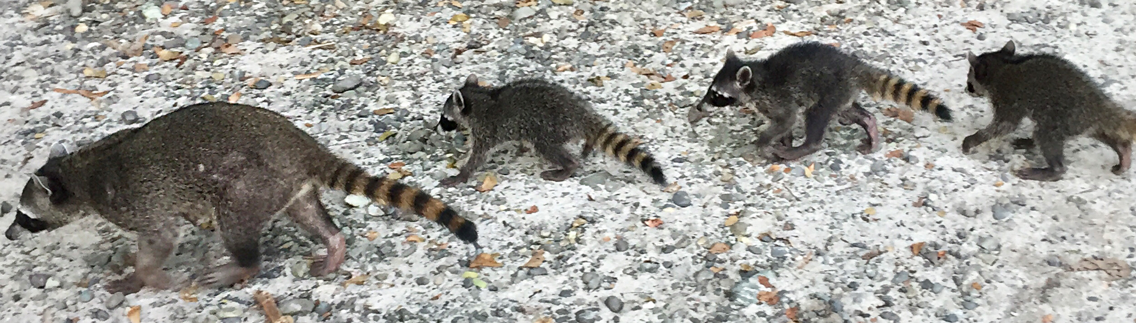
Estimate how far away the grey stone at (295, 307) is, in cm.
382.4
